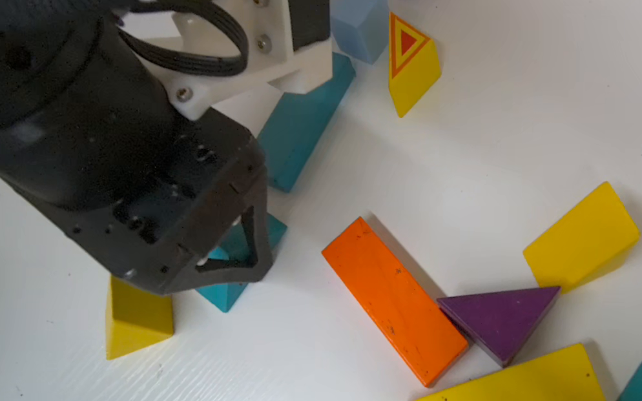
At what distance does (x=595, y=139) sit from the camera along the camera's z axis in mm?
226

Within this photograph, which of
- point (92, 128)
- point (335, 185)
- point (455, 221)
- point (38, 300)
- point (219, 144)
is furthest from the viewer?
point (38, 300)

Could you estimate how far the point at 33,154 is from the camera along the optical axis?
0.160 meters

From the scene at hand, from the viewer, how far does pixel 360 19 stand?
288 mm

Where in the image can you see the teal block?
(227, 296)

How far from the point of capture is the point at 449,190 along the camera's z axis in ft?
0.805

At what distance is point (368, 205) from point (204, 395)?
133mm

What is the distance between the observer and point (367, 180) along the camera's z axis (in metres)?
0.268

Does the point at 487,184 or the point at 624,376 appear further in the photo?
the point at 487,184

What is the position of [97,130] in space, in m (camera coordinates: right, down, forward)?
(-0.069, -0.019, 0.166)

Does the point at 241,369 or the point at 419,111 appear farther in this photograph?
the point at 419,111

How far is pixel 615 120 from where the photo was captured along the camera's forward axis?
227 millimetres

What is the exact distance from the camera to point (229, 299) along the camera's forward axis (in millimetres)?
259

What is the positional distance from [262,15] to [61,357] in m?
0.220

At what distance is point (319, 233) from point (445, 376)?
0.352 ft

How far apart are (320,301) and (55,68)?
147 mm

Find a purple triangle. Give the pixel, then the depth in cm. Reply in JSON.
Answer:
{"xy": [503, 319], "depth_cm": 17.8}

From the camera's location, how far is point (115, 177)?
0.180 metres

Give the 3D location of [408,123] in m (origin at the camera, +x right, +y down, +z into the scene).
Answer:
(0.057, -0.045, 0.275)
